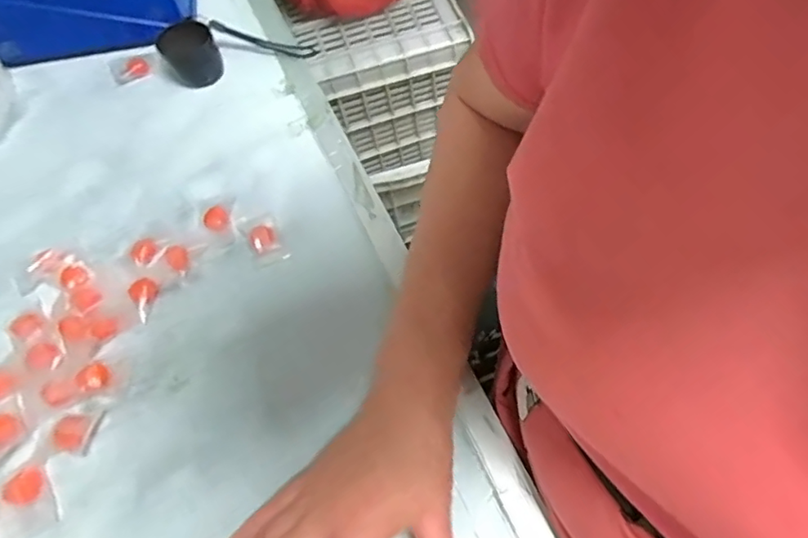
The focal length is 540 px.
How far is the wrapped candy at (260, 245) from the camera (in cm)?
46.1
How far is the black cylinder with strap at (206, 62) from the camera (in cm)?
58.6
